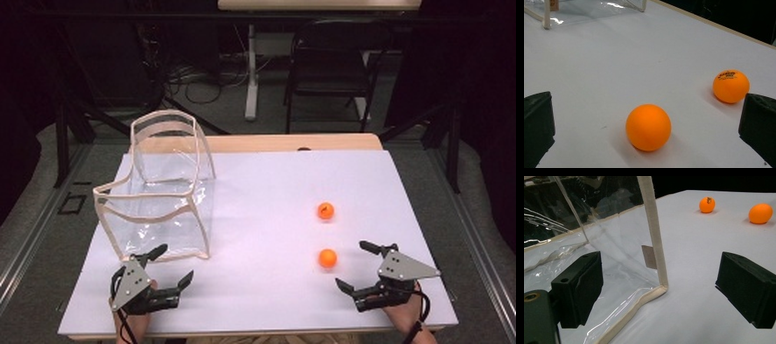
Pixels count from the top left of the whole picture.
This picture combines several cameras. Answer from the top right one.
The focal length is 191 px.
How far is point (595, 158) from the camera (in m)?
0.16
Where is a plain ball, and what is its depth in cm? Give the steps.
Location: (647, 127)
Edge pixels: (648, 104), (648, 151)
Span in pixels = 151 - 104 = 47 px
Actual span ≈ 3.9 cm
Distance from the camera = focal length × actual span / span in pixels = 191 × 3.9 / 47 = 15.8 cm
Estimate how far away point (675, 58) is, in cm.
30.9
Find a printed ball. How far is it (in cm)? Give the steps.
Location: (731, 86)
Edge pixels: (717, 99), (743, 74)
Span in pixels = √((743 - 717)² + (99 - 74)²) = 36 px
Actual span ≈ 4.0 cm
Distance from the camera = focal length × actual span / span in pixels = 191 × 4.0 / 36 = 21.2 cm
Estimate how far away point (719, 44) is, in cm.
37.1
